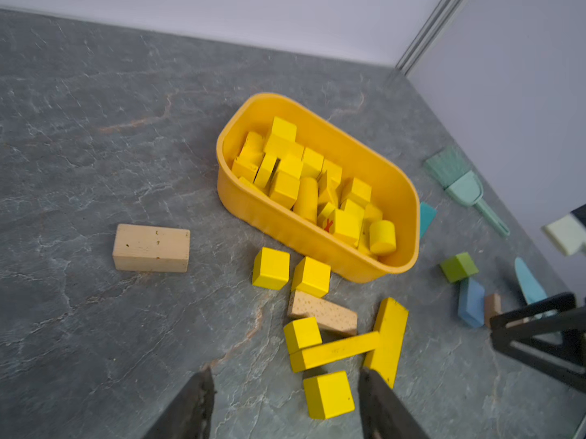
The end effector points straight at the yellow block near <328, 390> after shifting 2 in right and 5 in down.
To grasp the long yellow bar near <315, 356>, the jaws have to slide right.
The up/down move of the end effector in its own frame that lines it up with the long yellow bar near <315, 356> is 4 in down.
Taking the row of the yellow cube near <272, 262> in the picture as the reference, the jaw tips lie below it.
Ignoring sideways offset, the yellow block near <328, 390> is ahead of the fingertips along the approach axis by 3 in.
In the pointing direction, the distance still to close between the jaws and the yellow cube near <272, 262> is 7 in.
